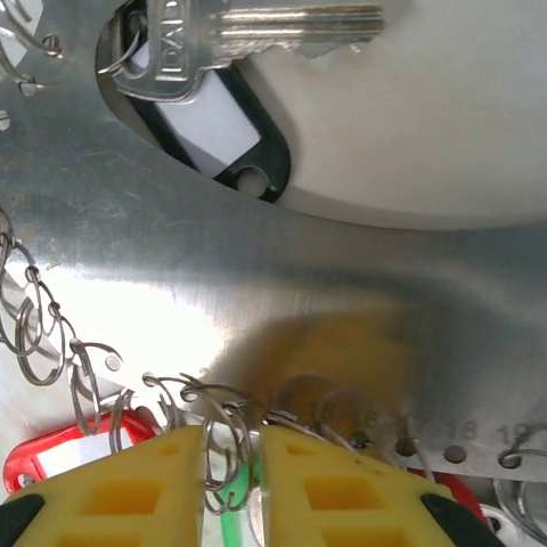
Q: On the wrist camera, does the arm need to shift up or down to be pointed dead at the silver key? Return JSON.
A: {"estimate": "up"}
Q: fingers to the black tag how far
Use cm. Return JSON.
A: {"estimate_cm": 6.5}
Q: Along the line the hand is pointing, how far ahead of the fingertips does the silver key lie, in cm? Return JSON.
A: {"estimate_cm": 2.8}
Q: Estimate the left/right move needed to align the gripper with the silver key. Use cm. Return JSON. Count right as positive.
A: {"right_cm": 0.4}
